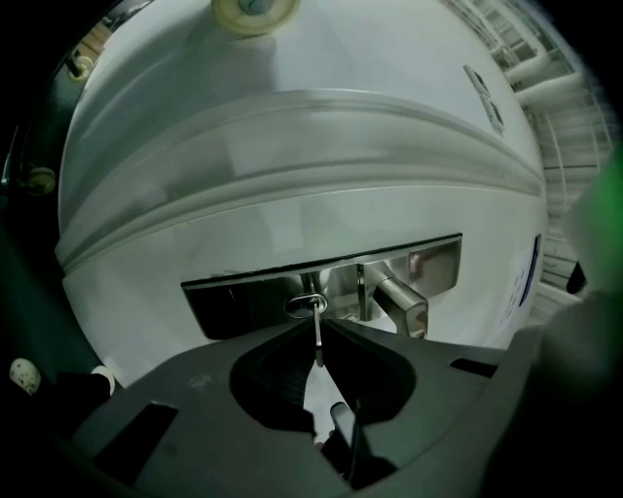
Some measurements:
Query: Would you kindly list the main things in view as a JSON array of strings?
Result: ["white curved panel", "shiny metal plate", "metal handle", "lock", "key", "dark gripper"]
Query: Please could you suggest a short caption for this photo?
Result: Gripper working at a shiny metal fixture
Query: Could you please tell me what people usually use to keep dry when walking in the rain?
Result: An umbrella or a raincoat
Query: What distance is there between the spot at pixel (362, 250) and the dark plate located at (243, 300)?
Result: 11.1 centimetres
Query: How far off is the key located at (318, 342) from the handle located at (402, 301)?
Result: 6.8 centimetres
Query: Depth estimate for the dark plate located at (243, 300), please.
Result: 11.6 centimetres
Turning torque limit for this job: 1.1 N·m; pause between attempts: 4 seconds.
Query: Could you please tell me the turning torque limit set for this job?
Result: The turning torque limit is 1.1 N·m.
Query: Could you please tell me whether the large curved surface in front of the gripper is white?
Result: Yes, it is white.
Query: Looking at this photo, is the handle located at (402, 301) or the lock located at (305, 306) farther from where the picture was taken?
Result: The lock
